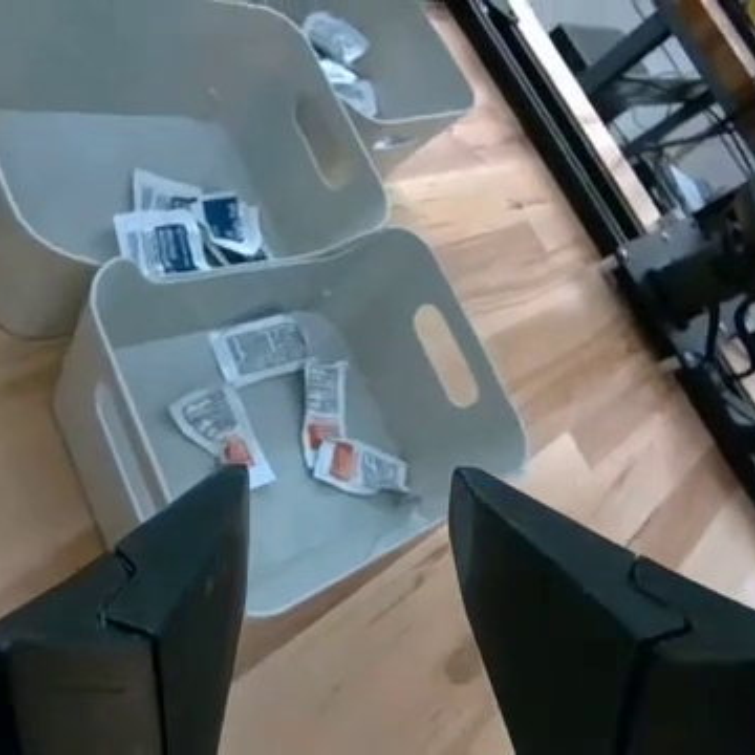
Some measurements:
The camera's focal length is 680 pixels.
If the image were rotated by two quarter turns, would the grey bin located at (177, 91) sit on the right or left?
right

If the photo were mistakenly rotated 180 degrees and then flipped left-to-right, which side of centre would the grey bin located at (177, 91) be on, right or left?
left

